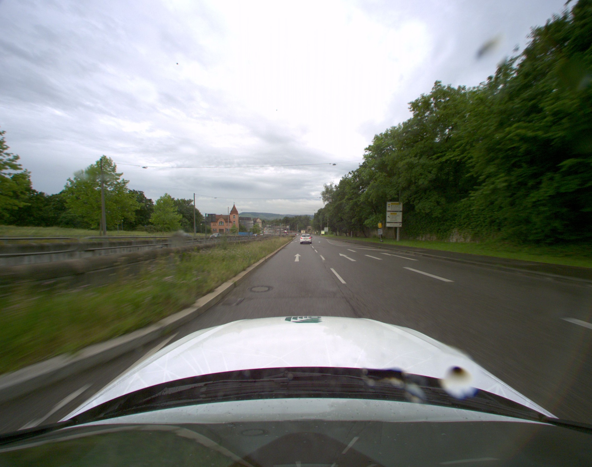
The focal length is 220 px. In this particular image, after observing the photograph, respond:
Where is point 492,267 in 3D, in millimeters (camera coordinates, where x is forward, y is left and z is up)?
(9113, -7897, -1434)

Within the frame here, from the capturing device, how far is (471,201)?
65.0 ft

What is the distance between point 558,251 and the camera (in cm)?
1134

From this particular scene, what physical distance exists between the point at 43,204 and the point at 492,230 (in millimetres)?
86052

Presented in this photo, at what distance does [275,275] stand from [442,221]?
2255 cm

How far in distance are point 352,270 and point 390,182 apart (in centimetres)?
2266

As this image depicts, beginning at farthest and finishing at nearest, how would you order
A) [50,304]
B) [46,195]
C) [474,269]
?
[46,195], [474,269], [50,304]

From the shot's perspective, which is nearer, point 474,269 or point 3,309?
point 3,309

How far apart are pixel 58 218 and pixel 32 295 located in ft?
250

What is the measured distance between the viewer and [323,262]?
1131cm

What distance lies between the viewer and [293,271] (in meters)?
8.83

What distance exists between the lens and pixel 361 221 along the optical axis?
160ft

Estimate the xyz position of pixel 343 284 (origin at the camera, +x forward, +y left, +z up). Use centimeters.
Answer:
(638, -124, -149)

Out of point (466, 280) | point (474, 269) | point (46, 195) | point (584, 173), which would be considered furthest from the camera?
point (46, 195)

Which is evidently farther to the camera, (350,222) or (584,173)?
(350,222)

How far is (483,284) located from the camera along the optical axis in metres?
6.13

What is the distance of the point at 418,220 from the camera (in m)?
27.9

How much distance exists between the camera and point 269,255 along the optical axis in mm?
13755

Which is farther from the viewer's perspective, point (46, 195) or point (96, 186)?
point (46, 195)

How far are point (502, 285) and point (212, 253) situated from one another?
33.9 feet

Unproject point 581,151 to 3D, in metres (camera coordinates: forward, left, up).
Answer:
(9.52, -12.10, 3.43)

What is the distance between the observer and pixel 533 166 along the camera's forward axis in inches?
471

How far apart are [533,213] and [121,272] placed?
18.7m
